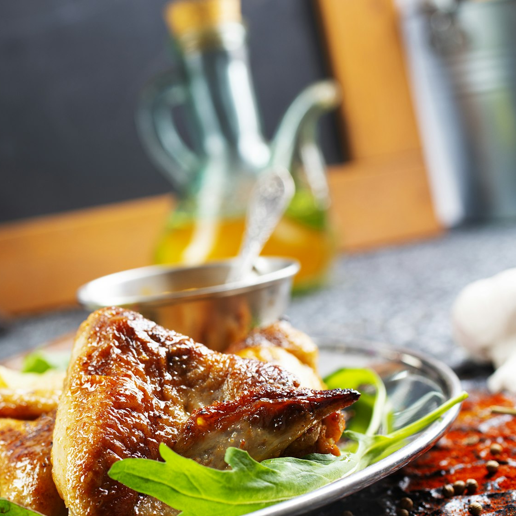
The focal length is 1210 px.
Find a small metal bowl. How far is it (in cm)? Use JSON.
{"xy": [200, 298], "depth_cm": 45.0}
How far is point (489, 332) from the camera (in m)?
0.506
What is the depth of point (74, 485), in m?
0.337
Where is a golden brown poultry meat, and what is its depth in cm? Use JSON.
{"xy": [131, 421], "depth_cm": 34.6}
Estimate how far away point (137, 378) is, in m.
0.359
